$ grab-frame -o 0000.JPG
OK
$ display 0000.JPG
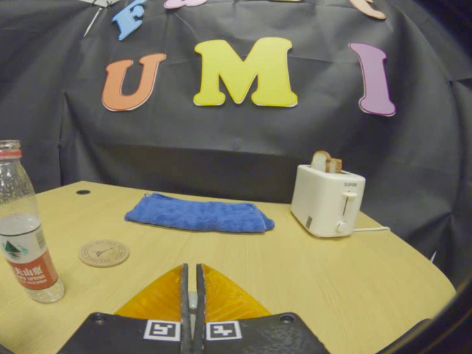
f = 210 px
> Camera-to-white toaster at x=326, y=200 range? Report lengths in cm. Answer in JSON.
{"estimate_cm": 42}
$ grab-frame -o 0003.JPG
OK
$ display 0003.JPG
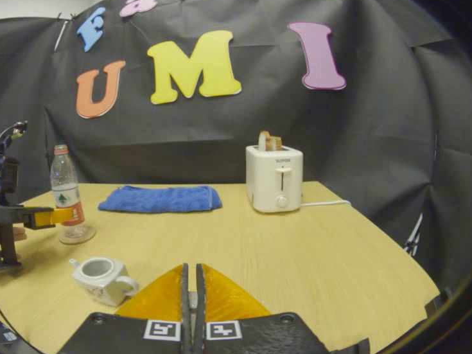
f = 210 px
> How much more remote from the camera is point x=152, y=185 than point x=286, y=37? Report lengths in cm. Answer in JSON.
{"estimate_cm": 21}
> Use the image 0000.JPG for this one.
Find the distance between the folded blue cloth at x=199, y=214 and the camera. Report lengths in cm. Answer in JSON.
{"estimate_cm": 48}
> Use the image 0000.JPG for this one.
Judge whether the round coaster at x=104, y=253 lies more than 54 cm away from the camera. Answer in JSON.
{"estimate": false}
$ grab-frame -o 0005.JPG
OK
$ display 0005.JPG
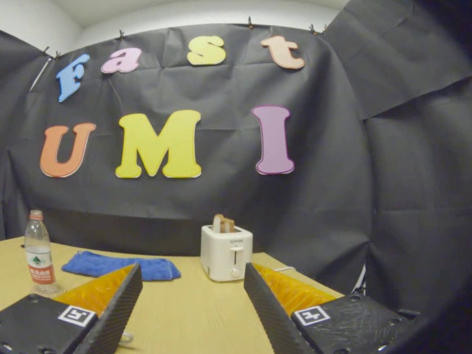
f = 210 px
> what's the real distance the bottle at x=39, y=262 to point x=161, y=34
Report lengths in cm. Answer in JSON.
{"estimate_cm": 134}
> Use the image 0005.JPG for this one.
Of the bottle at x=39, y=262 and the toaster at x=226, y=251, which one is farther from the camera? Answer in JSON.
{"estimate": "toaster"}
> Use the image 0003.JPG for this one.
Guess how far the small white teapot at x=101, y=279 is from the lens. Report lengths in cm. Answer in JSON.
{"estimate_cm": 16}
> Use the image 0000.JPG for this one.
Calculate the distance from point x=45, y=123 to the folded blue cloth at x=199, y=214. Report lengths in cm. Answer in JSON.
{"estimate_cm": 99}
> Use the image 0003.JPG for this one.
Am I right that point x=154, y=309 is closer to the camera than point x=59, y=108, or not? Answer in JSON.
{"estimate": true}
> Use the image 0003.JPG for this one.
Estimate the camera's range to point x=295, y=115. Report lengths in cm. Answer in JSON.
{"estimate_cm": 63}
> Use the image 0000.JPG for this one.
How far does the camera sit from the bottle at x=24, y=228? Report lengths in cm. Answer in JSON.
{"estimate_cm": 11}
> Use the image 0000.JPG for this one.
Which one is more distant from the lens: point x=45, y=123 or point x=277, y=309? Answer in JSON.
{"estimate": "point x=45, y=123"}
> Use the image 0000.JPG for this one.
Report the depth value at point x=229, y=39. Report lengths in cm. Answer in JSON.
{"estimate_cm": 61}
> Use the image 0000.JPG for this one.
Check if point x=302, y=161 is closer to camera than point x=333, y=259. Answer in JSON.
{"estimate": false}
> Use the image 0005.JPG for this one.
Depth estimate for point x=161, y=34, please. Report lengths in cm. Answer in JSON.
{"estimate_cm": 88}
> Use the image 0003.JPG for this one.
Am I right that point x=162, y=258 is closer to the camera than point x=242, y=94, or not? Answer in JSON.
{"estimate": true}
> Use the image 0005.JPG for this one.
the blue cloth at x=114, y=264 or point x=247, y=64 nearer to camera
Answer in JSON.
{"estimate": "blue cloth at x=114, y=264"}
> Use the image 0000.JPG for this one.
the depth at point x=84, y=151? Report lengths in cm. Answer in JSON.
{"estimate_cm": 78}
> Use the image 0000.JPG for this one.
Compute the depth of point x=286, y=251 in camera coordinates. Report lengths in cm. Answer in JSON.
{"estimate_cm": 37}
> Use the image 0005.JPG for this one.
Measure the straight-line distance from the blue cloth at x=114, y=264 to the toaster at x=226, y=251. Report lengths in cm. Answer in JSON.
{"estimate_cm": 35}
